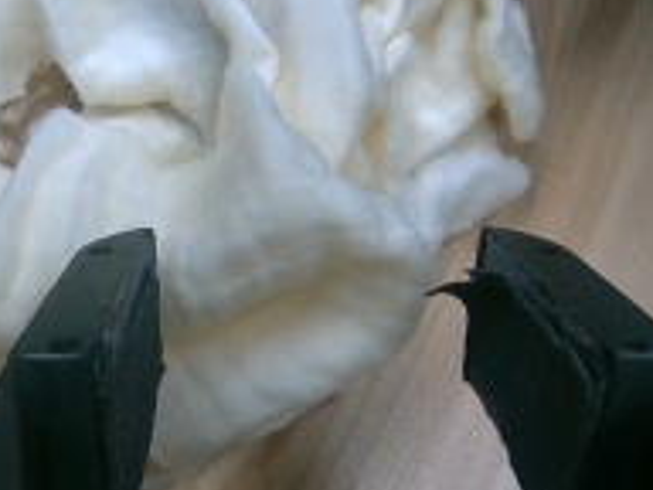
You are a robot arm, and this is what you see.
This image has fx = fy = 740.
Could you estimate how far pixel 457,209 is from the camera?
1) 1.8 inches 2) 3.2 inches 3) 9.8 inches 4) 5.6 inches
4
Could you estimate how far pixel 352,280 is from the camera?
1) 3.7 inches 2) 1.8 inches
1
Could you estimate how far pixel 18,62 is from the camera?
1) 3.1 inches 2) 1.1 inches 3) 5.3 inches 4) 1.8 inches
3
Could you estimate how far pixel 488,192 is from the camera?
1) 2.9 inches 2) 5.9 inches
2
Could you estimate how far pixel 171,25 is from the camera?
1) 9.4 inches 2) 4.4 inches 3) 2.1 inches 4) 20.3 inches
2
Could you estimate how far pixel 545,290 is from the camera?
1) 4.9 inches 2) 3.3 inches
2
